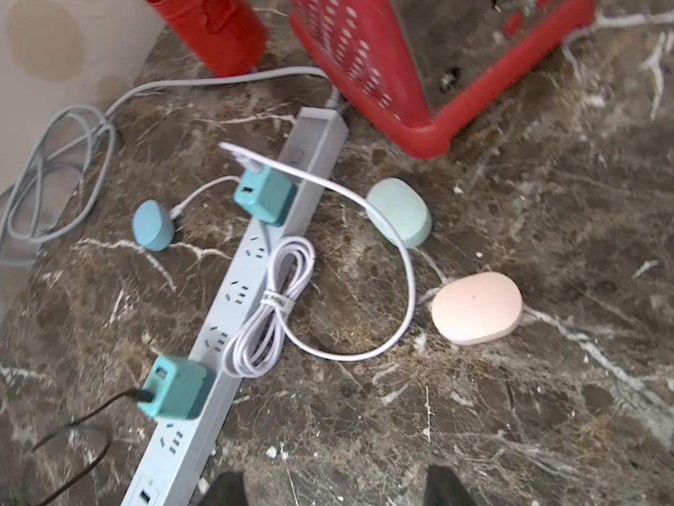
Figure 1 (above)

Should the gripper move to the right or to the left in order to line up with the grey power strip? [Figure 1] Left.
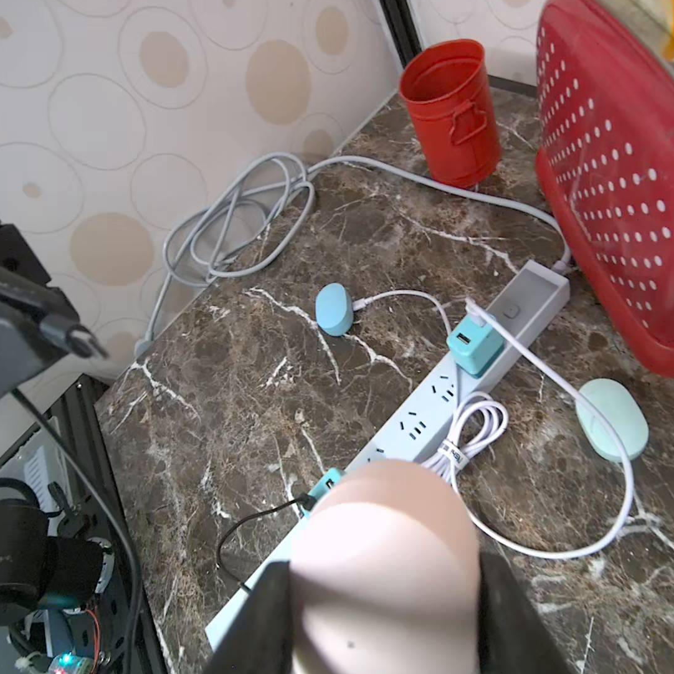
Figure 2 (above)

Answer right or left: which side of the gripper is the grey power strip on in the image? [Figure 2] Right.
